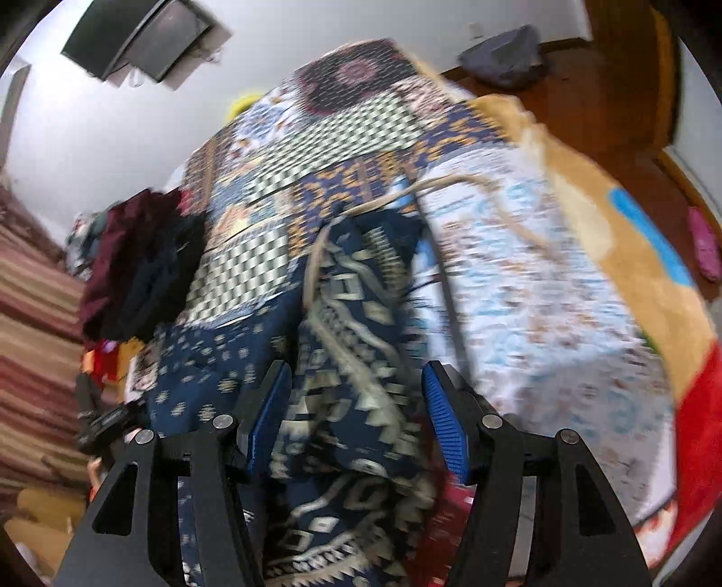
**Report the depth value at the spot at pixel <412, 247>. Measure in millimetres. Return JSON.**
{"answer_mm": 173}

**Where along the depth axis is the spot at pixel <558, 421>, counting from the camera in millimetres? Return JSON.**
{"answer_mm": 82}

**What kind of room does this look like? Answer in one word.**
Bedroom

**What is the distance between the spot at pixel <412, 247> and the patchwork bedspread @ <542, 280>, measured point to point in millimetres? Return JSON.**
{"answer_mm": 84}

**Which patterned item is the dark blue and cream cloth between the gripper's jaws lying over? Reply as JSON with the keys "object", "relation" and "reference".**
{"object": "dark blue and cream patterned cloth", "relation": "on", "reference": "patchwork bedspread"}

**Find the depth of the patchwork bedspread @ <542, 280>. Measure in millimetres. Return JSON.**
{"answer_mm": 116}

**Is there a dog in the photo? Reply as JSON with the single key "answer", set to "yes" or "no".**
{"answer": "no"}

